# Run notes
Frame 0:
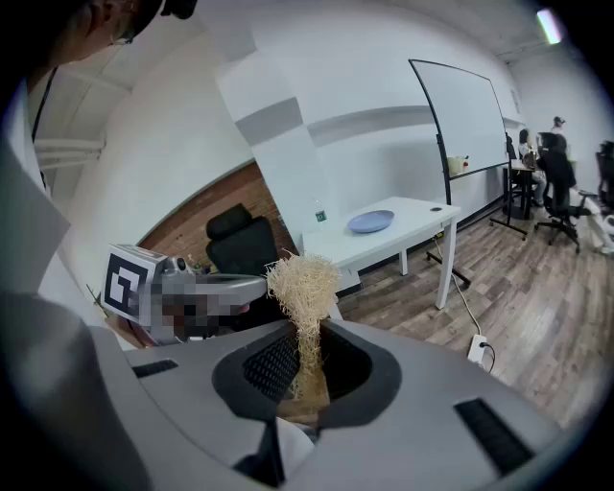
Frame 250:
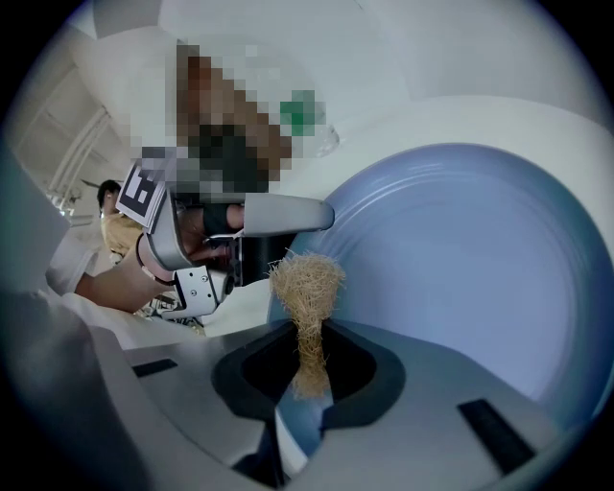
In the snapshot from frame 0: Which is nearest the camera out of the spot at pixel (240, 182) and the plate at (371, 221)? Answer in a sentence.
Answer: The plate at (371, 221) is closest.
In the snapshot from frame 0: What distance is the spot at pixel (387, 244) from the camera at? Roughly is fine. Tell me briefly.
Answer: Around 55 centimeters.
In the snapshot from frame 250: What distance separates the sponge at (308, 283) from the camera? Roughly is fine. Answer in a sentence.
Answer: It's roughly 10 centimeters from the lens.
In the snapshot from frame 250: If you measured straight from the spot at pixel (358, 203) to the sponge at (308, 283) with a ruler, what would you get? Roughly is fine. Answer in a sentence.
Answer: The distance is about 8 centimeters.
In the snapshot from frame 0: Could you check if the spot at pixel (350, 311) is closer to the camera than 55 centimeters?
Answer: no
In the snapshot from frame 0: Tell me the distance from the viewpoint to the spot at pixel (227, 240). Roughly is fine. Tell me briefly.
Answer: 94 centimeters from the camera.
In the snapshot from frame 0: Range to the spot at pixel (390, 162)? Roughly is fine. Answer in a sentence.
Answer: That's 107 centimeters.
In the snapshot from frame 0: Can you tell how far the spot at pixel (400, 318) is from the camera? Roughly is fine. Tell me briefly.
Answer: Roughly 101 centimeters from the viewpoint.
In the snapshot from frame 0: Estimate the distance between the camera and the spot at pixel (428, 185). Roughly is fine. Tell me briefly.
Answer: Depth: 116 centimeters.
